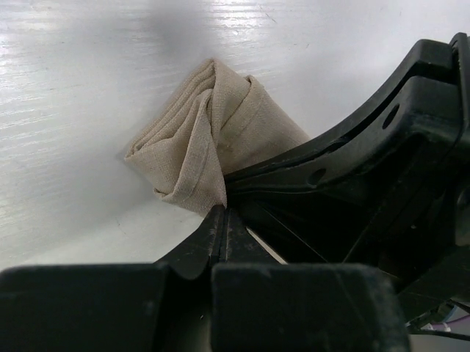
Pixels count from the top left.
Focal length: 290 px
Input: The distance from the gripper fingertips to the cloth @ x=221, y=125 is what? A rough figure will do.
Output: Roughly 5 centimetres.
